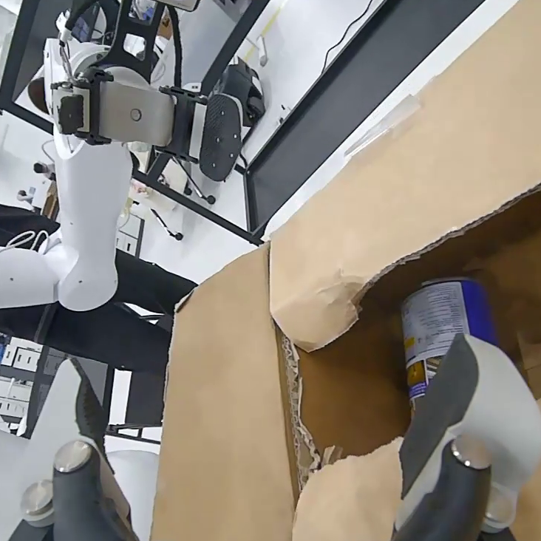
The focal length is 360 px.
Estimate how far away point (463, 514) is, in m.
0.064
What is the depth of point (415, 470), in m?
0.081
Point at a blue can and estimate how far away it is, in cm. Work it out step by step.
Pixel: (448, 324)
Edges: (404, 343), (495, 331)
Size in pixels = √((495 − 404)² + (343 − 331)²) = 92 px
Actual size ≈ 6.3 cm
Distance = focal length × actual size ÷ size in pixels = 360 × 6.3 ÷ 92 = 24.7 cm
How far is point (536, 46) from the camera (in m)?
0.150
